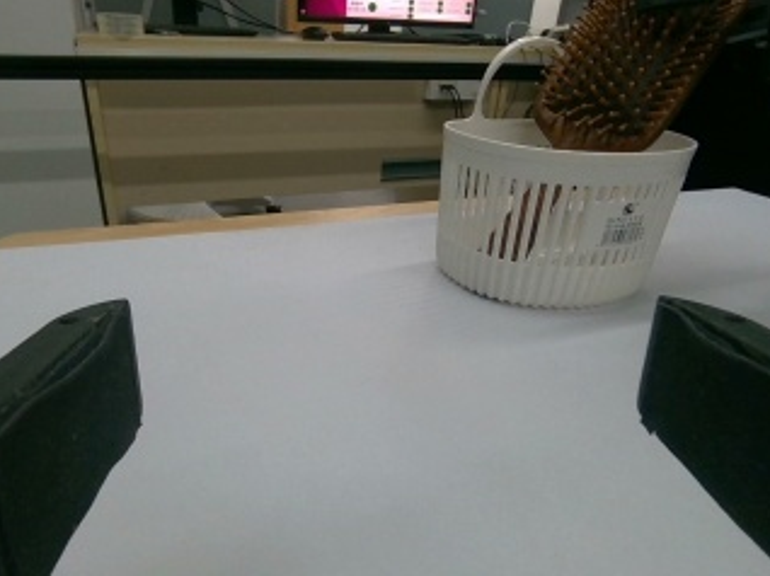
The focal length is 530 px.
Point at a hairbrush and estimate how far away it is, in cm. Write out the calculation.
Pixel: (642, 44)
Edge pixels: (573, 25), (688, 94)
Size in pixels = sqrt((688 - 573)^2 + (94 - 25)^2) = 134 px
Actual size: about 8.0 cm
Distance from the camera = focal length * actual size / size in pixels = 530 * 8.0 / 134 = 31.6 cm
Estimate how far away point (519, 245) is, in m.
0.318
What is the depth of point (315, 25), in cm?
166.6
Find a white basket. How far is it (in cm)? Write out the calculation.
Pixel: (555, 216)
Edge pixels: (443, 139), (665, 223)
Size in pixels = sqrt((665 - 443)^2 + (223 - 139)^2) = 237 px
Actual size: about 14.6 cm
Distance from the camera = focal length * actual size / size in pixels = 530 * 14.6 / 237 = 32.6 cm
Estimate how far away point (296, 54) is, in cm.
131.2
